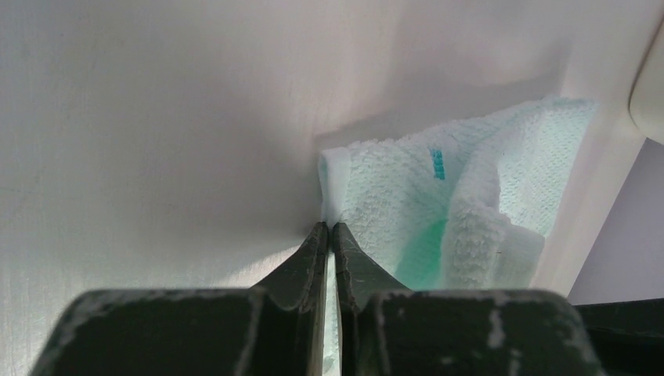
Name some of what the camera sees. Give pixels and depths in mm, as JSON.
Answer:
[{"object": "small teal tag", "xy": [438, 163], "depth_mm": 169}]

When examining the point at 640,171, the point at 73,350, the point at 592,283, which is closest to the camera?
the point at 73,350

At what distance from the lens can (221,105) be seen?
4.03 inches

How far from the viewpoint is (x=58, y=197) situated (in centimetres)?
8.5

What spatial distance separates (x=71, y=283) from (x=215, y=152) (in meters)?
0.054

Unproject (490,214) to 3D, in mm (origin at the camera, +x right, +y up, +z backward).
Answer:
(77, -12, -165)

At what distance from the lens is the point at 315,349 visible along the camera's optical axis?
0.252ft

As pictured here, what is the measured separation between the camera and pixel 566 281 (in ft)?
1.983

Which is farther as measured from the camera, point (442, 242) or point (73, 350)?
point (442, 242)

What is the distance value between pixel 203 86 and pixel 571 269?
695 mm

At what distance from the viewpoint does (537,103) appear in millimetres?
238

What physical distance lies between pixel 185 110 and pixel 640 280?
2.776 ft

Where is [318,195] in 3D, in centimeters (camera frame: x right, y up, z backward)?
(-0.6, -0.3, -14.1)

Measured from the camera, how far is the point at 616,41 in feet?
1.015

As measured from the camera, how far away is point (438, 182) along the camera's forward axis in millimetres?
173

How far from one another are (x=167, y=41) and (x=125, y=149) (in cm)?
3.1

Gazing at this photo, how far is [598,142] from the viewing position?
39.8 centimetres
